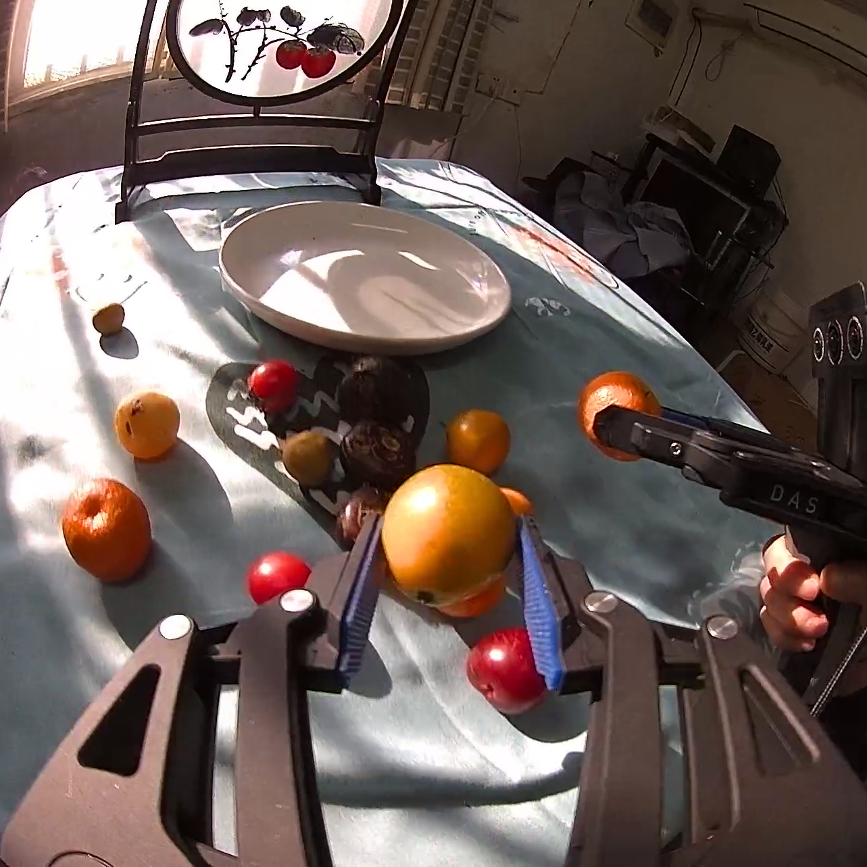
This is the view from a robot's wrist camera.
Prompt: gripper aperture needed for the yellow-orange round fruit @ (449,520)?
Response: 1.4 in.

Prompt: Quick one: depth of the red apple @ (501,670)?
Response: 5.6 in.

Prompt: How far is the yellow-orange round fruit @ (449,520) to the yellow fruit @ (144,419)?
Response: 6.8 in.

